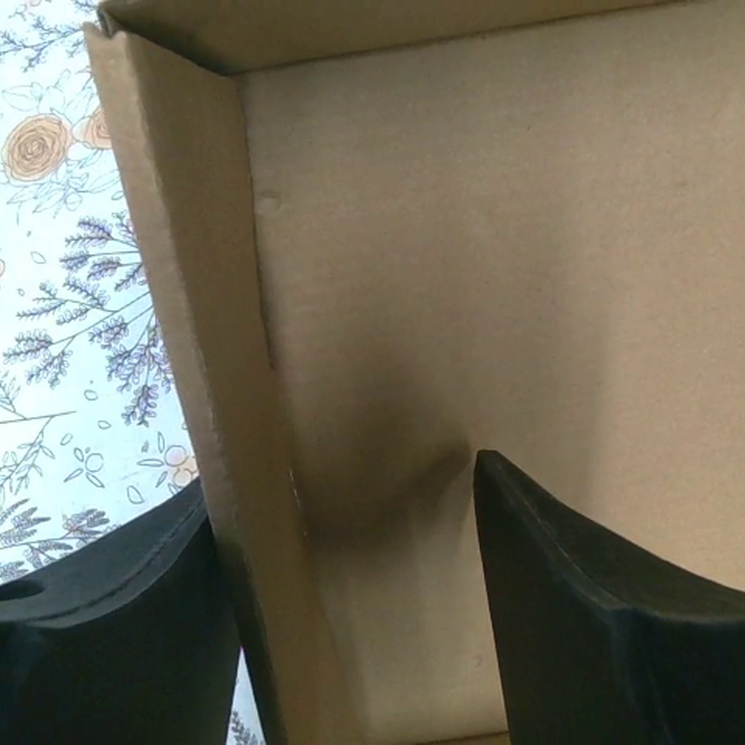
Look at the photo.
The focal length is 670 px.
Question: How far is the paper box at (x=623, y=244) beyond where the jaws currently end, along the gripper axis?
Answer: 3.5 centimetres

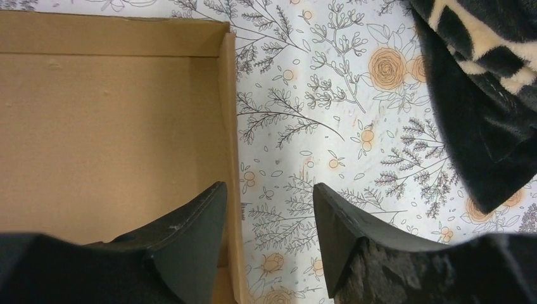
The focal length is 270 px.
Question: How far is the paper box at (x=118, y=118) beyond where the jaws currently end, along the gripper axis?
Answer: 7.7 centimetres

